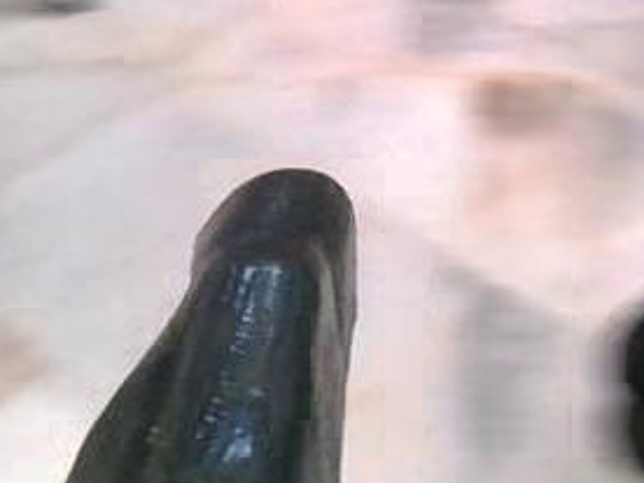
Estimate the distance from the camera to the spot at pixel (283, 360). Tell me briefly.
Close to 6.6cm.
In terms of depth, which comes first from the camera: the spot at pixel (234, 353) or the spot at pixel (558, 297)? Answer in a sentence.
The spot at pixel (234, 353) is closer to the camera.
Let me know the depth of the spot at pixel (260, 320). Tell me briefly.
Estimated at 6.9cm.
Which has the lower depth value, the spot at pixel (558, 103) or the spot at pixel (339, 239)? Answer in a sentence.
The nearer one is the spot at pixel (339, 239).
